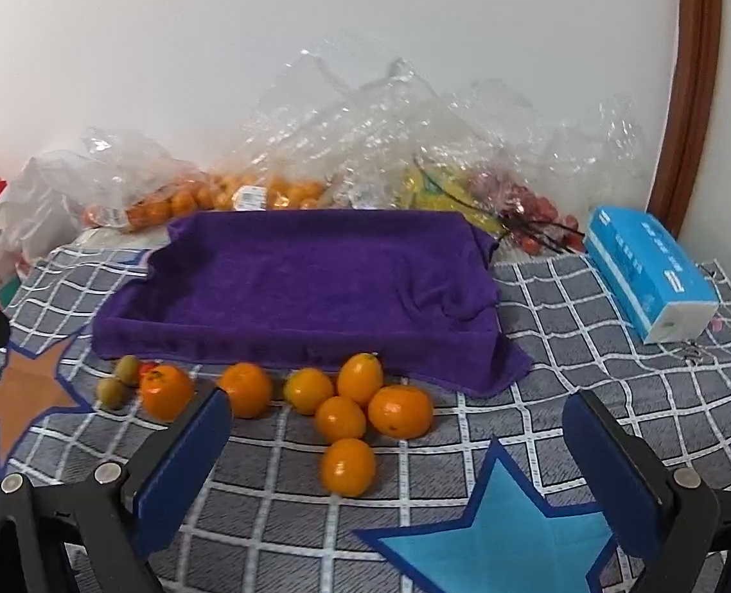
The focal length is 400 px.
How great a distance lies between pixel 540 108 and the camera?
0.487 metres

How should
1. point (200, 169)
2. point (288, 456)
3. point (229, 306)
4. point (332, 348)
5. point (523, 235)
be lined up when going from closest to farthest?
point (288, 456) → point (332, 348) → point (229, 306) → point (523, 235) → point (200, 169)

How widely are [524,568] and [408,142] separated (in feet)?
1.476

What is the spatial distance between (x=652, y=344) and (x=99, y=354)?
0.518m

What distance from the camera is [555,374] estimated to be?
0.944ft

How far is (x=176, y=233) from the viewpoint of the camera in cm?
40.3

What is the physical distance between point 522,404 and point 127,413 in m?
0.303

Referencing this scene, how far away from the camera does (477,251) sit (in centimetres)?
37.4

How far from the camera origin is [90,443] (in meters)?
0.236

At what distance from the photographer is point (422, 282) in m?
0.388

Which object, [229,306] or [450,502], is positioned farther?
[229,306]

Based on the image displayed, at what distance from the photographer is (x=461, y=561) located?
0.181 m

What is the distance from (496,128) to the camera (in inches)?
15.08

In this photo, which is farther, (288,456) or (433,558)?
(288,456)

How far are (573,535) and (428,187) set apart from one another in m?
0.399

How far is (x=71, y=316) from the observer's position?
1.196 ft

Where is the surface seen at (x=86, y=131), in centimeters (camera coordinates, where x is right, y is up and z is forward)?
(-37.7, 21.1, 39.6)

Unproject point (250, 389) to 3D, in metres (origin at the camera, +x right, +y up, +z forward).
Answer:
(-0.081, -0.065, 0.264)

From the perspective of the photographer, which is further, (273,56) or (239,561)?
(273,56)

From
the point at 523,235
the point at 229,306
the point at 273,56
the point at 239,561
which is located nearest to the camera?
the point at 239,561

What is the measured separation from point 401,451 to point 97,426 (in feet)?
0.780

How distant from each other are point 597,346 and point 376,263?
9.27 inches

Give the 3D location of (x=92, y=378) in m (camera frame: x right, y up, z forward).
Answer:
(-0.248, -0.076, 0.291)
